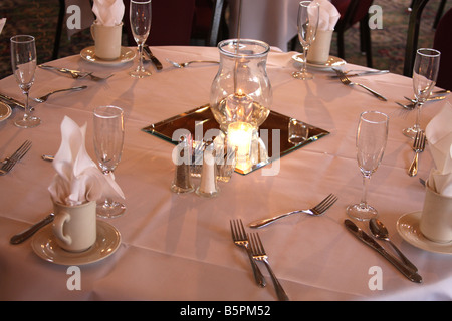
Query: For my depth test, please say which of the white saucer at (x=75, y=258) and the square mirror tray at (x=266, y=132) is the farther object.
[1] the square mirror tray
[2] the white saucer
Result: [1] the square mirror tray
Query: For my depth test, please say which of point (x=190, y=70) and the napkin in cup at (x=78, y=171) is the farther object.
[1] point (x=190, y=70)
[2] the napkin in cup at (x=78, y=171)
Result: [1] point (x=190, y=70)
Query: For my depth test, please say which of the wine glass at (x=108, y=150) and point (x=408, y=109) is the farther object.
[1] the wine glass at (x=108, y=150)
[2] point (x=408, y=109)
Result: [2] point (x=408, y=109)
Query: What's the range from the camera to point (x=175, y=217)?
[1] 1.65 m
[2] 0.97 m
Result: [1] 1.65 m
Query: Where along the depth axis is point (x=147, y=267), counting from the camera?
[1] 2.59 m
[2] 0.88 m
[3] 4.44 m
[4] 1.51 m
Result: [4] 1.51 m
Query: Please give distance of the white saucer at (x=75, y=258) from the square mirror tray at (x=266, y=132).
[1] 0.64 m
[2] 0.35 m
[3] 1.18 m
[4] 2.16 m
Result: [1] 0.64 m
